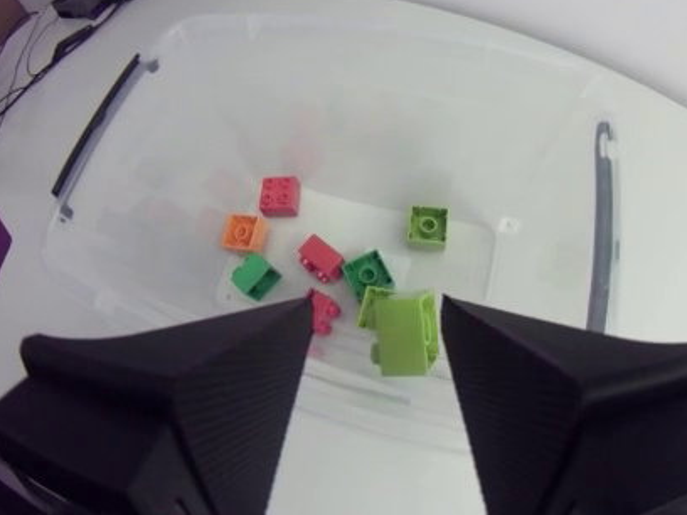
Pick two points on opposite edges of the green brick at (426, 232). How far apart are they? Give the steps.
Actual size ~ 3.6 cm
Endpoints: (425, 250), (428, 208)
Size in the image = sqrt((428 - 425)**2 + (250 - 208)**2) = 42 px
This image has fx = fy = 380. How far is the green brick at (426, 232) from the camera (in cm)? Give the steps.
Distance from the camera = focal length * actual size / size in the image = 380 * 3.6 / 42 = 32.6 cm
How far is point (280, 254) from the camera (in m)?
0.329
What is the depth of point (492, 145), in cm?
23.6
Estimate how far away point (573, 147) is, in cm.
19.4
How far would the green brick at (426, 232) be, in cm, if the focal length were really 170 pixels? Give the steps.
Distance from the camera = focal length * actual size / size in the image = 170 * 3.6 / 42 = 14.6 cm
